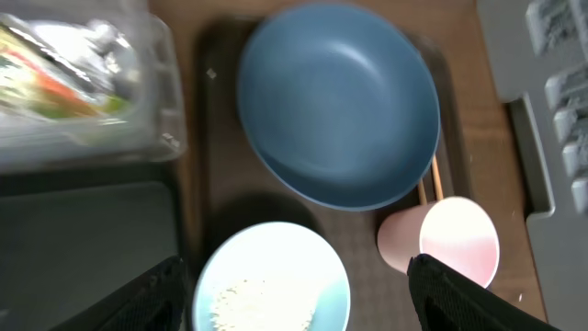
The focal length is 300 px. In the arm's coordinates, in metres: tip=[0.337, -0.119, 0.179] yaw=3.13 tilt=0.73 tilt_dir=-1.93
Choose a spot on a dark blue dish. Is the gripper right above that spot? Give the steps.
Dark blue dish: at (340, 104)
Going straight down, the gripper lands at: (237, 248)
Offset right in the picture: about 0.104 m
Offset up in the picture: about 0.149 m
Picture right, in the arm's axes = (cos(yaw), sin(yaw)) = (cos(3.13), sin(3.13)) = (-1.000, 0.012)
Picture up, in the arm's axes = (-sin(yaw), cos(yaw)) = (-0.012, -1.000)
Move = offset right * picture right + offset up * picture up = 0.104 * (-1.000, 0.012) + 0.149 * (-0.012, -1.000) = (-0.106, -0.148) m
Target = tip + move = (0.337, -0.119) + (-0.106, -0.148) = (0.231, -0.267) m
Distance to move = sqrt((-0.106)^2 + (-0.148)^2) = 0.182 m
Lined up (within 0.02 m)? 0.182 >= 0.02, so no
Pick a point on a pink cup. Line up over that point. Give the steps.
Pink cup: at (444, 229)
Going straight down, the gripper lands at: (237, 248)
Offset right in the picture: about 0.184 m
Offset up in the picture: about 0.017 m
Picture right, in the arm's axes = (cos(yaw), sin(yaw)) = (cos(3.13), sin(3.13)) = (-1.000, 0.012)
Picture up, in the arm's axes = (-sin(yaw), cos(yaw)) = (-0.012, -1.000)
Move = offset right * picture right + offset up * picture up = 0.184 * (-1.000, 0.012) + 0.017 * (-0.012, -1.000) = (-0.184, -0.015) m
Target = tip + move = (0.337, -0.119) + (-0.184, -0.015) = (0.153, -0.134) m
Distance to move = sqrt((-0.184)^2 + (-0.015)^2) = 0.185 m
Lined up before the move (within 0.02 m)? 0.185 >= 0.02, so no
